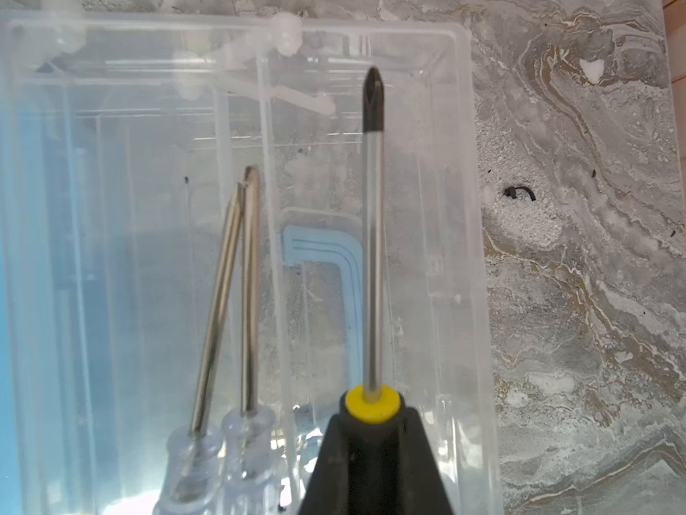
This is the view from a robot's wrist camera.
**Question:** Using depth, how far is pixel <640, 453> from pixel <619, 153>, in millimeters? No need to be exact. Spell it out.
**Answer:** Two hundred fifteen millimetres

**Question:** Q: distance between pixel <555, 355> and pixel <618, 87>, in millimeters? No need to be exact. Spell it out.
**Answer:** One hundred ninety-eight millimetres

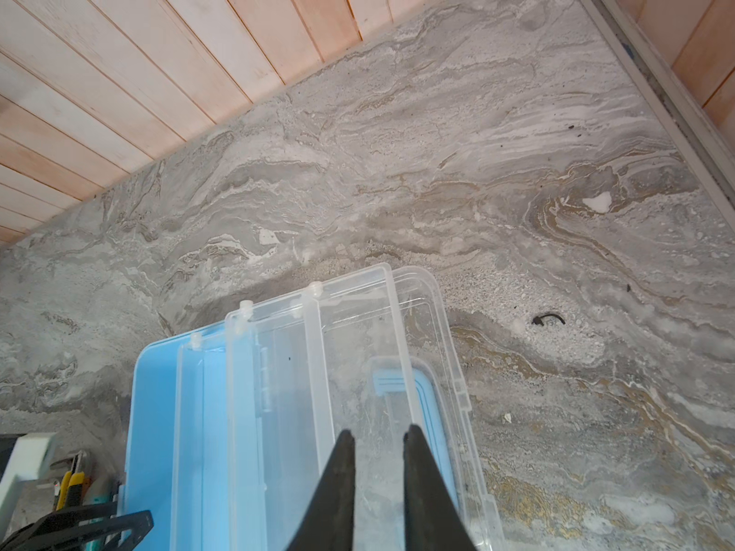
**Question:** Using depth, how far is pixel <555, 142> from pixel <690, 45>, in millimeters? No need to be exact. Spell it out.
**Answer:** One hundred fifty-nine millimetres

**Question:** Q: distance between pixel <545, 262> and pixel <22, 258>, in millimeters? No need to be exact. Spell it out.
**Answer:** Nine hundred twenty-one millimetres

